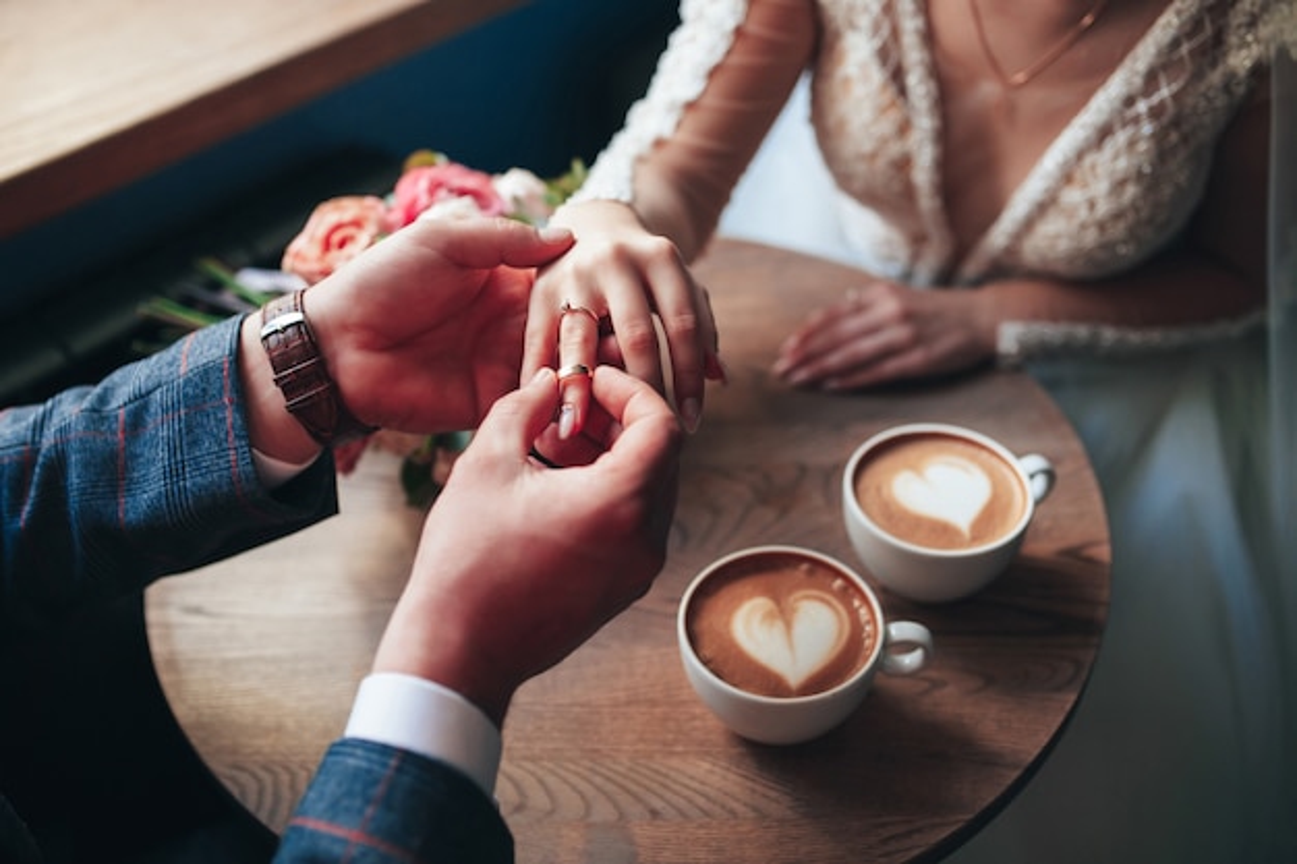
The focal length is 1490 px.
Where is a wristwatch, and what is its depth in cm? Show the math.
Position in the image: (305, 373)
Edge pixels: (270, 301), (338, 442)
Span in the image = √((338 - 270)² + (442 - 301)²) = 157 px
Actual span ≈ 7.6 cm
Distance = focal length × actual span / span in the image = 1490 × 7.6 / 157 = 72.1 cm
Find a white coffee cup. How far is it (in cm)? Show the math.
Position in the image: (811, 705)
Edge pixels: (680, 651), (931, 649)
Span in the image = √((931 - 680)² + (651 - 649)²) = 251 px
Actual span ≈ 11.1 cm
Distance = focal length × actual span / span in the image = 1490 × 11.1 / 251 = 65.9 cm
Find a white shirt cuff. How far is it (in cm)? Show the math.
Position in the image: (427, 724)
Edge pixels: (357, 693), (498, 757)
Span in the image = √((498 - 357)² + (757 - 693)²) = 155 px
Actual span ≈ 6.0 cm
Distance = focal length × actual span / span in the image = 1490 × 6.0 / 155 = 57.7 cm
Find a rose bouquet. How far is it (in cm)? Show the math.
Position in the image: (344, 245)
Edge pixels: (183, 328), (581, 162)
Span in the image = √((581 - 183)² + (328 - 162)²) = 431 px
Actual span ≈ 23.0 cm
Distance = focal length × actual span / span in the image = 1490 × 23.0 / 431 = 79.5 cm
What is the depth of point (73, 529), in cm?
71.5
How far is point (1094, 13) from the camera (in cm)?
88.3
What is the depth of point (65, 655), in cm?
79.7
